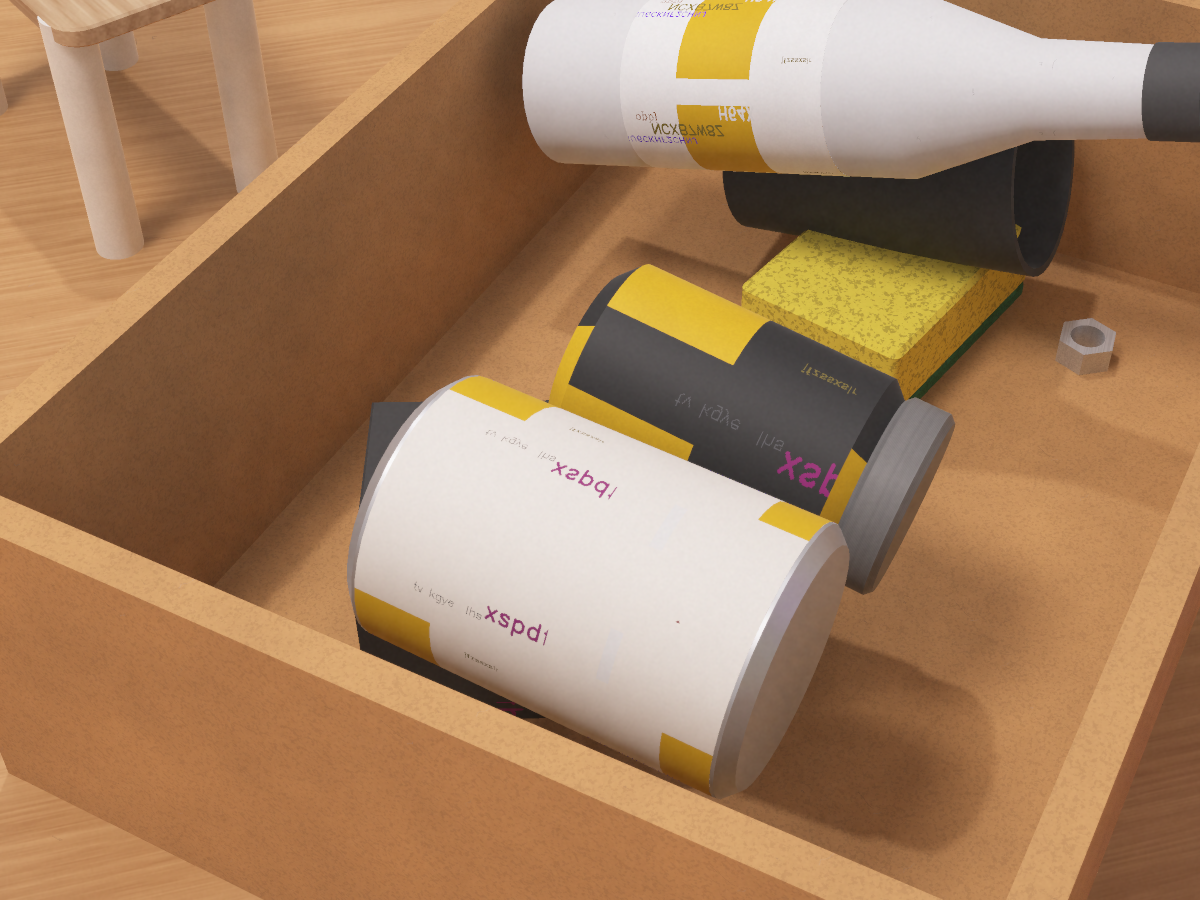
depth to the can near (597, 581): 42.1 cm
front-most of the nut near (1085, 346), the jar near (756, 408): The jar
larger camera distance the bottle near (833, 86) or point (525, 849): The bottle near (833, 86)
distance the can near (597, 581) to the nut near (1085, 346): 31.9 cm
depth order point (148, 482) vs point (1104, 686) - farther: Point (148, 482)
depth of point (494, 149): 66.9 cm
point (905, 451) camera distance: 48.0 cm
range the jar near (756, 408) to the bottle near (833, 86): 14.4 cm
